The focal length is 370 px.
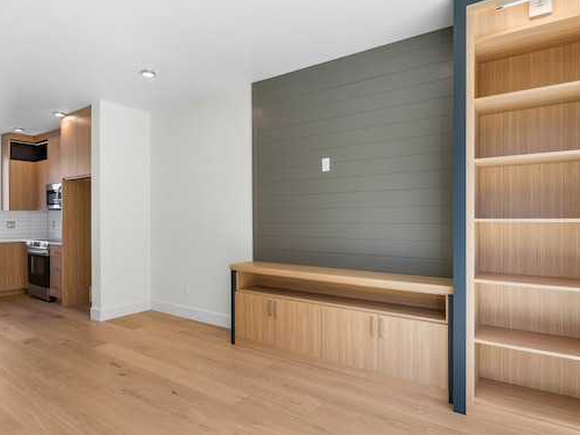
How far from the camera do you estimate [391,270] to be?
310 centimetres

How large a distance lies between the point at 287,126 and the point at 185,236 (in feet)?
6.30

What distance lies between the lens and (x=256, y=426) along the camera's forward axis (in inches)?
86.8

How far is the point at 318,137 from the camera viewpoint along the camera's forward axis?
3.52m

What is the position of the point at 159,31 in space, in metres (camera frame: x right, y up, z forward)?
(-1.02, 1.44, 2.84)

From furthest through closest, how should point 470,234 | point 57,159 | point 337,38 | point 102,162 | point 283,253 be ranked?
point 57,159 > point 102,162 > point 283,253 > point 337,38 > point 470,234

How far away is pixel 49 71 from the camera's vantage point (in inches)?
138

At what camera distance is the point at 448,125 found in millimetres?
2877

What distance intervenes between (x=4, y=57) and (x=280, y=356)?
3.58m

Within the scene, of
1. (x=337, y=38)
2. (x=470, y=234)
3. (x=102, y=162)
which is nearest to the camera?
(x=470, y=234)

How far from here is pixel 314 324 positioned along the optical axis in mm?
3125

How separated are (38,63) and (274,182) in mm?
2425

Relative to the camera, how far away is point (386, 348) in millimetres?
2790

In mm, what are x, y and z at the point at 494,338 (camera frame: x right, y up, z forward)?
(1284, -760, 2346)

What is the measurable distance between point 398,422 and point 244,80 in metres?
3.37

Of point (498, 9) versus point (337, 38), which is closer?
point (498, 9)

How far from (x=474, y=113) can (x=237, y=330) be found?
2704 millimetres

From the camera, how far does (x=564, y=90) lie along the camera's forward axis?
2.18m

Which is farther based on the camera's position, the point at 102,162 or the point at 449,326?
the point at 102,162

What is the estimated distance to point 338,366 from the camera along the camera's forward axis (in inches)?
119

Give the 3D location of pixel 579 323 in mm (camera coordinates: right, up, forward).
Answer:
(1818, -667, 2364)

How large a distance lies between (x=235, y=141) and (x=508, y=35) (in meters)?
2.68
